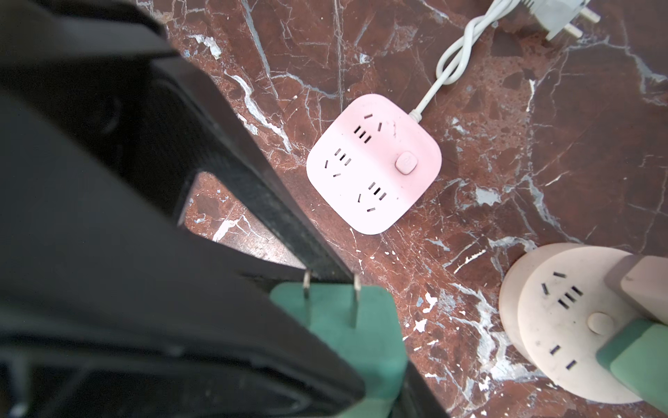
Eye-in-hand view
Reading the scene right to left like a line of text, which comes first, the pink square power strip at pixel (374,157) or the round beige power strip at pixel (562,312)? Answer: the round beige power strip
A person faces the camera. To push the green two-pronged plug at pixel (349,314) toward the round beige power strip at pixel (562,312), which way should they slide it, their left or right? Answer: left
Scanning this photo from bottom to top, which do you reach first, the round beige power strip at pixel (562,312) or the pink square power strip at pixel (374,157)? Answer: the round beige power strip
